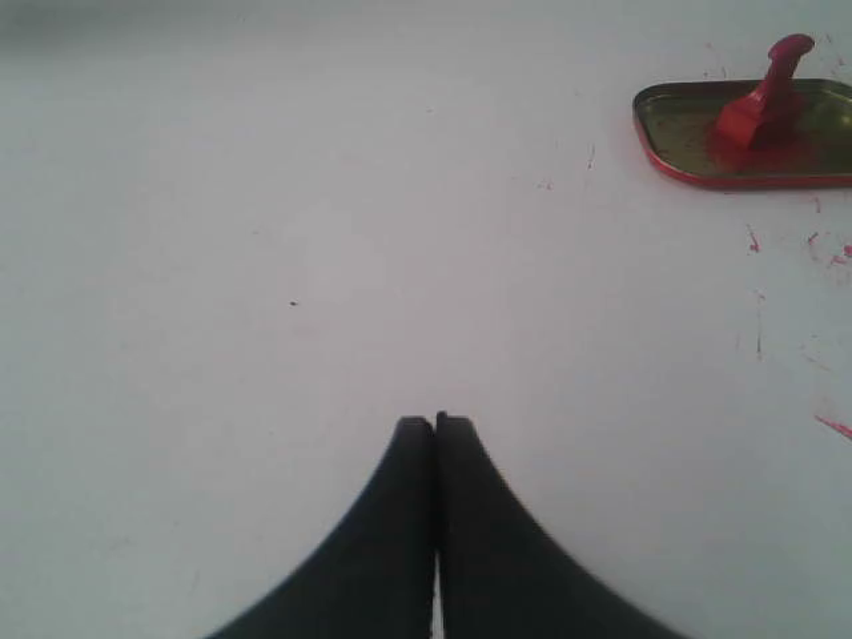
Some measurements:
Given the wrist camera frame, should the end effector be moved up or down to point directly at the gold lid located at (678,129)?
up
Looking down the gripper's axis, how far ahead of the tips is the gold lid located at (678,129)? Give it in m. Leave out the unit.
0.260
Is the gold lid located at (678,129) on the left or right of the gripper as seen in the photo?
right
